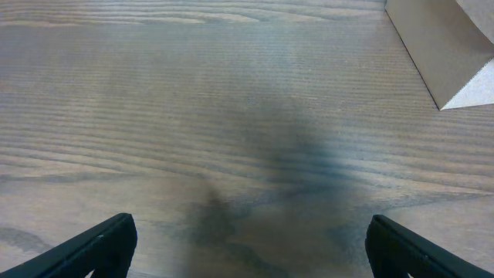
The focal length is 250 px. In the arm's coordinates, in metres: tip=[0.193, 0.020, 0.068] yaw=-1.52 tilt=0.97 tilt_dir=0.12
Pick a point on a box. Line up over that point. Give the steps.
Box: pixel (444, 27)
Spot straight below the gripper: (258, 249)
Gap right in the picture ≈ 0.141 m
Gap up in the picture ≈ 0.145 m
Picture right, in the arm's axes = (cos(yaw), sin(yaw)) = (cos(-1.52), sin(-1.52)) = (0.051, -0.999)
Picture up, in the arm's axes = (-sin(yaw), cos(yaw)) = (0.999, 0.051)
Move = gap right × picture right + gap up × picture up = 0.141 × (0.051, -0.999) + 0.145 × (0.999, 0.051) = (0.152, -0.133) m
Goal = tip + move = (0.193, 0.020) + (0.152, -0.133) = (0.345, -0.113) m
Distance to move = √(0.152² + (-0.133)²) = 0.202 m
Lined up to begin with (within 0.02 m)? 0.202 ≥ 0.02, so no
